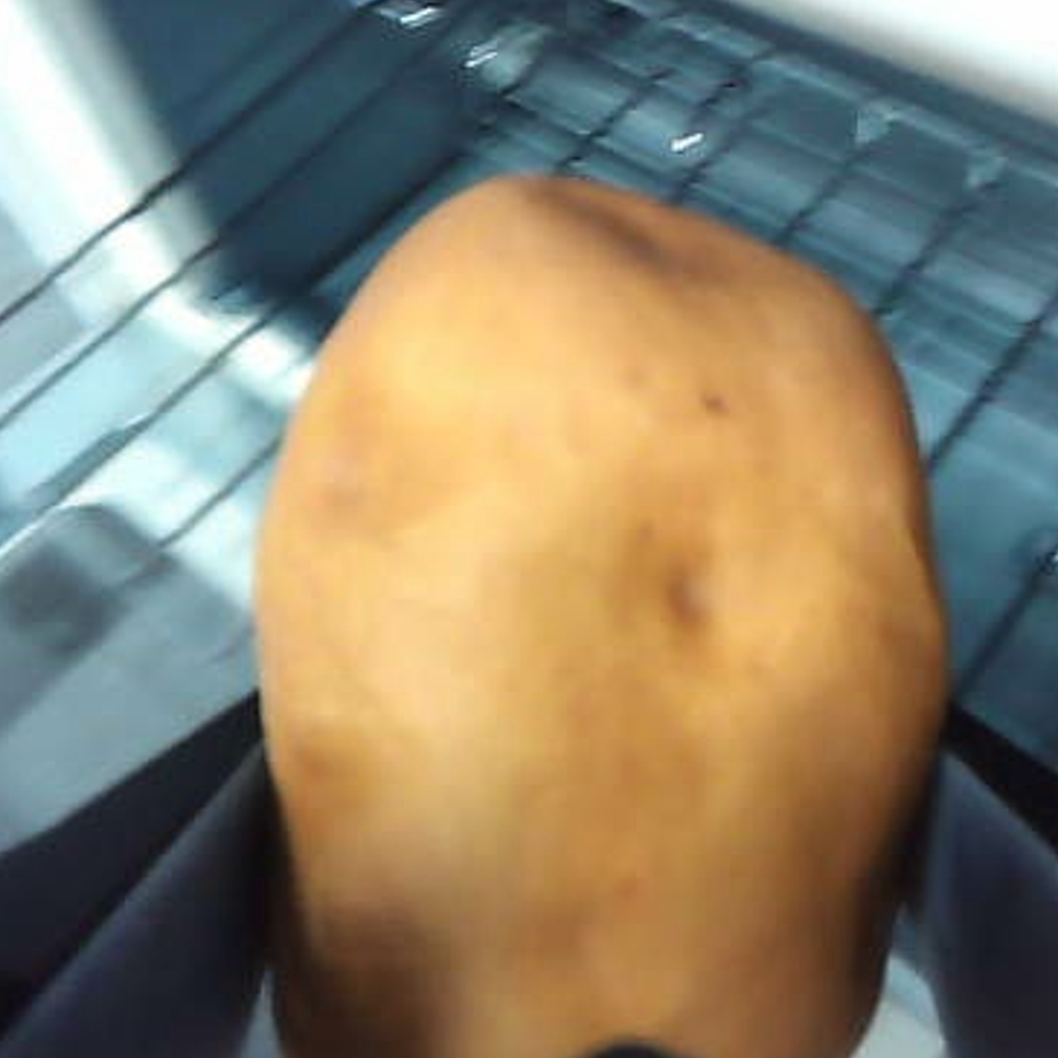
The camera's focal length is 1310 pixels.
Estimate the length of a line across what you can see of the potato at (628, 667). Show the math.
Real span ≈ 5.3 cm
Edge pixels: (260, 667), (946, 667)
Span in the image = 946 - 260 = 686 px
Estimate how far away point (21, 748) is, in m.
0.283
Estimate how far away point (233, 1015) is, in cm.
10.8
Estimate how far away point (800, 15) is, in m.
0.100
